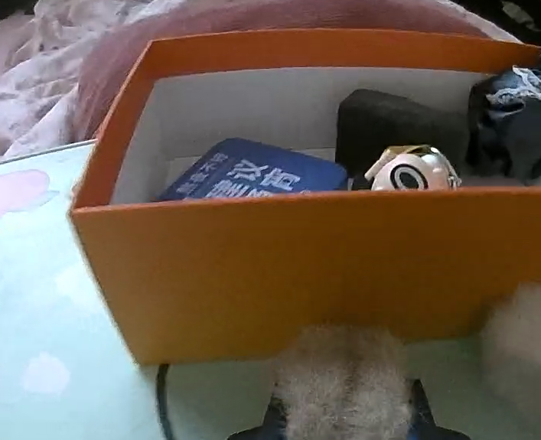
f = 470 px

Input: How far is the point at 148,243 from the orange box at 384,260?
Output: Approx. 6.0 centimeters
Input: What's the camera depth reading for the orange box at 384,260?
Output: Approx. 12.0 centimeters
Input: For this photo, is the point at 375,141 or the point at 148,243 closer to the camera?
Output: The point at 148,243
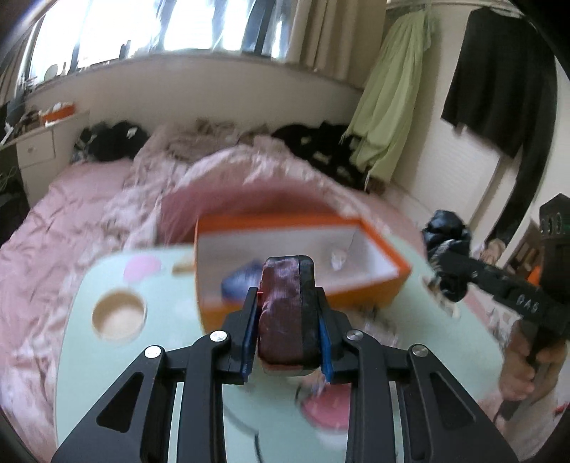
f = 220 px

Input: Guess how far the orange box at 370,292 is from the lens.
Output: Approx. 21.2 centimeters
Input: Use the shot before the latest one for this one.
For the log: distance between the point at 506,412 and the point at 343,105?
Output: Approx. 14.3 centimeters
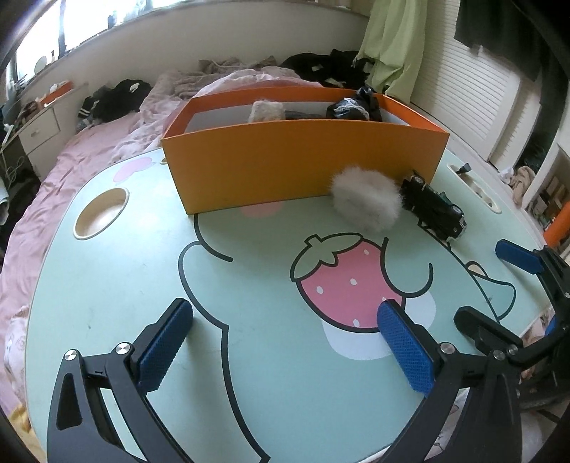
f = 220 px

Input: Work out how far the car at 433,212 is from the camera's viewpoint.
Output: Approx. 14.4 centimeters
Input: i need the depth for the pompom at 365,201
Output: Approx. 13.8 centimeters
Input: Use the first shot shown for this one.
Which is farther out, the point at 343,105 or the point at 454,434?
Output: The point at 343,105
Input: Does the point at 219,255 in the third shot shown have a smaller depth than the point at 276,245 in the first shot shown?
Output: No
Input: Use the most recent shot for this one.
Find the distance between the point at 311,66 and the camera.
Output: Approx. 95.4 centimeters
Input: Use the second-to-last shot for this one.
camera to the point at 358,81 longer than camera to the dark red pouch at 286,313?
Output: Yes
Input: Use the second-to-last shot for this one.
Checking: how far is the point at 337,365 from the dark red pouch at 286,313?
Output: Approx. 3.5 centimeters
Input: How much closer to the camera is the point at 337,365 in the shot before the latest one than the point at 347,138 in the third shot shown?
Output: 7.3 centimeters
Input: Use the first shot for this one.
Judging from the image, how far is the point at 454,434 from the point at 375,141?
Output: Approx. 13.5 centimeters
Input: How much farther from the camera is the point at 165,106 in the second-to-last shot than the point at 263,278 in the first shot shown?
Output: 82.5 centimeters
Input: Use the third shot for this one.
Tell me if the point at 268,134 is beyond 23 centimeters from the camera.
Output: No
